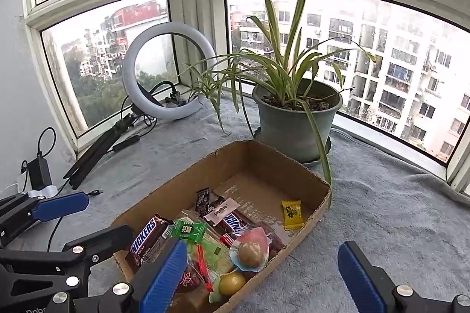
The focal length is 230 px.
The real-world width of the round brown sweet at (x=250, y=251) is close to 0.025 m.
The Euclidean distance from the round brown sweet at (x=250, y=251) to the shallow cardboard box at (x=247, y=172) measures 0.190 m.
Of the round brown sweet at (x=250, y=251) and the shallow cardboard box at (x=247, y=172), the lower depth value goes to the round brown sweet.
